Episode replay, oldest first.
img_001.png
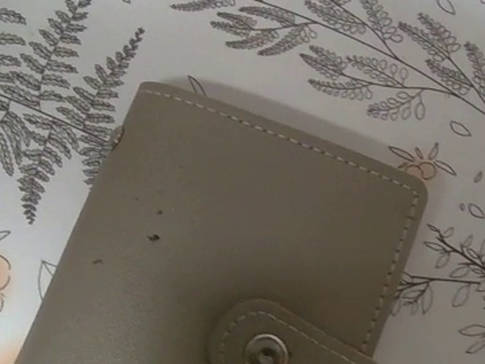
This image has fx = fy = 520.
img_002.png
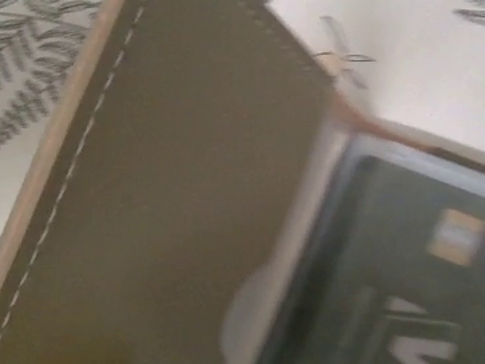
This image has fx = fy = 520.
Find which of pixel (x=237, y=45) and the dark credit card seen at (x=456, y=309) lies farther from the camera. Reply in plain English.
Probably the dark credit card seen at (x=456, y=309).
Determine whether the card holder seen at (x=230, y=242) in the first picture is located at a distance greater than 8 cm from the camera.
Yes
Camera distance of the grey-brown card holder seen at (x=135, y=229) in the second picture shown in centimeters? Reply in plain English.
I'd estimate 8.0 cm.
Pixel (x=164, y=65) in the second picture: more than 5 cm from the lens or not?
Yes
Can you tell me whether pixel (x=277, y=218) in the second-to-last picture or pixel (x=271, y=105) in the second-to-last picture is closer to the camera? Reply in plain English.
Pixel (x=277, y=218) in the second-to-last picture is closer.
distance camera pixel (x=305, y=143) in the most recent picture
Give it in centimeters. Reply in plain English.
Roughly 12.0 cm from the viewpoint.
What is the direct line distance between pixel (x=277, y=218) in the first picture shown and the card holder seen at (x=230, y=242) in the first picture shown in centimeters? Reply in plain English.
It comes to 1.3 cm.
